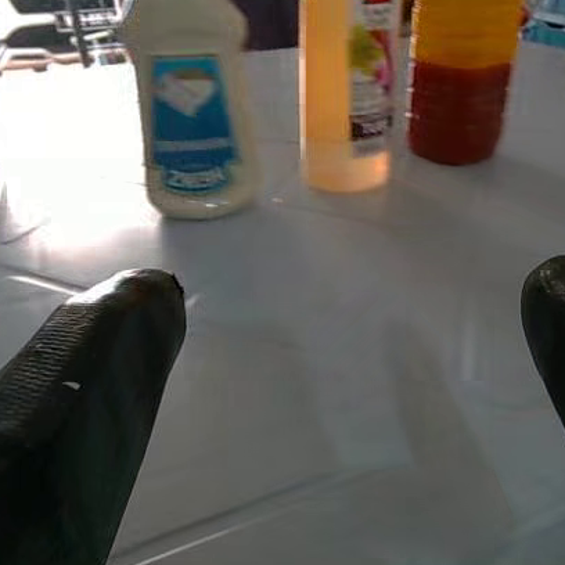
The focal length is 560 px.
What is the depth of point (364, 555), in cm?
13.1
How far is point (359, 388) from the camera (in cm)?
17.9
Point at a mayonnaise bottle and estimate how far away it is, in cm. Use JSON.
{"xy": [183, 31], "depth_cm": 24.4}
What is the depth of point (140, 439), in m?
0.083
